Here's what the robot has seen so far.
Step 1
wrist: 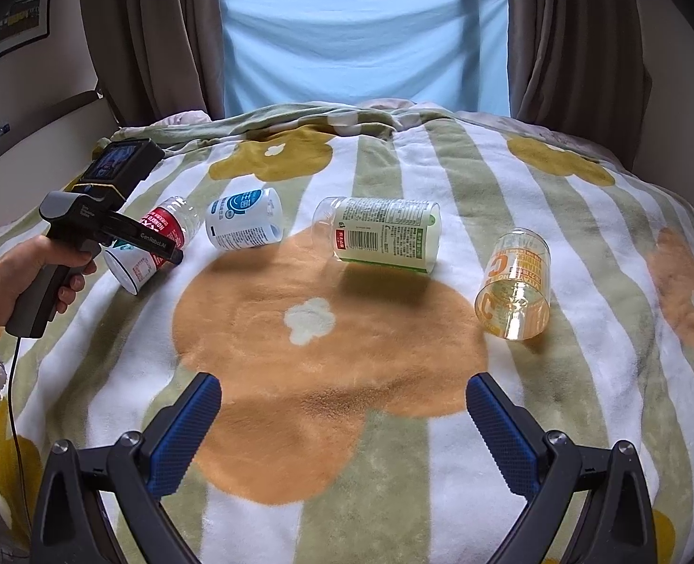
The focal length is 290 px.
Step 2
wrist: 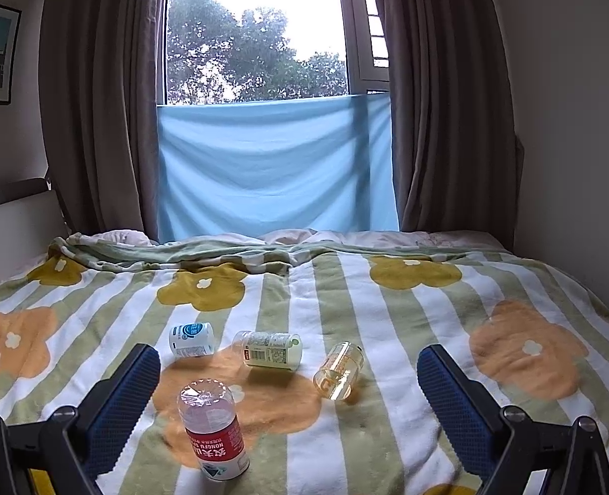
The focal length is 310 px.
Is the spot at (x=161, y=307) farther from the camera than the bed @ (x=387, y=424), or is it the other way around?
The spot at (x=161, y=307).
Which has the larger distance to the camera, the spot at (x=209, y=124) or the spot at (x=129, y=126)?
The spot at (x=209, y=124).
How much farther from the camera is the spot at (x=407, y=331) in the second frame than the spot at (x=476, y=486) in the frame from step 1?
0.443 m.
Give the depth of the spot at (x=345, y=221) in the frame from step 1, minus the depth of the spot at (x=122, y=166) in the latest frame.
-0.789 m.
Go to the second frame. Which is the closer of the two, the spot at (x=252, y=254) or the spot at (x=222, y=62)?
The spot at (x=252, y=254).
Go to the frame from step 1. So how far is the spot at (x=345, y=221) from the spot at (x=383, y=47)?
Around 0.941 m.
